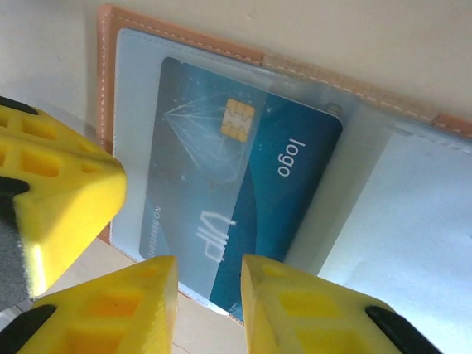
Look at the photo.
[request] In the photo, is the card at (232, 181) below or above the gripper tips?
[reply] above
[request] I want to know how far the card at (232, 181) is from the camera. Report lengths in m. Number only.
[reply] 0.103
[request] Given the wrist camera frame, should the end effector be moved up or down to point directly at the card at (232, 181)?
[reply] up
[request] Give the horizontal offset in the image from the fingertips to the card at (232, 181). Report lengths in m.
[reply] right by 0.007
